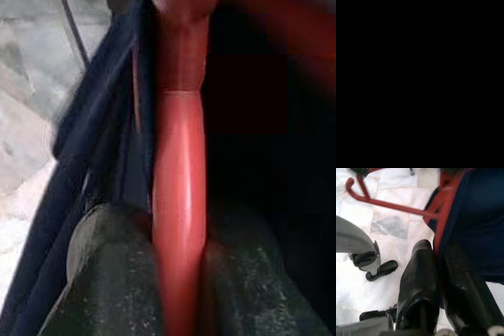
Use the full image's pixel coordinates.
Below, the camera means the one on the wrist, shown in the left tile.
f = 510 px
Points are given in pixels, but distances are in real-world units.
As the crow flies, the spot at pixel 237,289 to the spot at pixel 184,2 is 0.044 m.
From the lens, the spot at pixel 61,183 is about 0.153 m away.
Of the spot at pixel 24,141 and the spot at pixel 96,221, the one sitting further away is the spot at pixel 24,141.
The distance from the camera to the spot at pixel 184,2 is 0.079 m.
From the lens, the spot at pixel 86,236 is about 0.081 m away.
The spot at pixel 219,330 lies at roughly 0.062 m from the camera.
From where the picture was taken, the spot at pixel 237,289 is about 0.065 m away.
A string stretched from the spot at pixel 86,236 to the spot at pixel 219,330 would measure 0.029 m.
